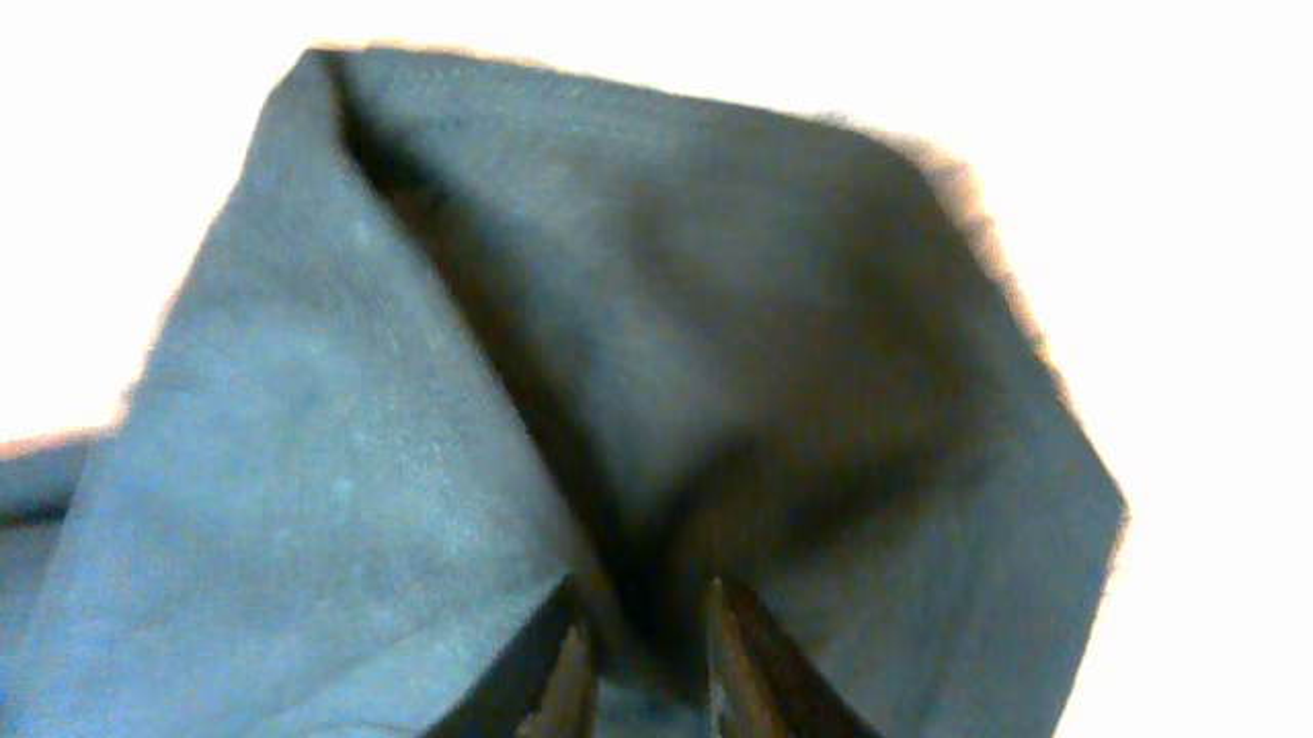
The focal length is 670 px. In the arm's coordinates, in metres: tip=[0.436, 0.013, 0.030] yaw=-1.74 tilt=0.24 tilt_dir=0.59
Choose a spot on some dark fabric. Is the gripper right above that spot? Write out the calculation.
Dark fabric: pixel (794, 411)
Where the gripper would land: (682, 494)
Gap right in the picture: about 0.021 m
Gap up in the picture: about 0.017 m
Picture right, in the arm's axes = (cos(yaw), sin(yaw)) = (cos(-1.74), sin(-1.74)) = (-0.168, -0.986)
Picture up, in the arm's axes = (-sin(yaw), cos(yaw)) = (0.986, -0.168)
Move = gap right * picture right + gap up * picture up = 0.021 * (-0.168, -0.986) + 0.017 * (0.986, -0.168) = (0.013, -0.024) m
New position = tip + move = (0.436, 0.013) + (0.013, -0.024) = (0.449, -0.011) m
Distance to move = sqrt(0.013^2 + (-0.024)^2) = 0.027 m
Lined up (within 0.02 m)? 0.027 >= 0.02, so no
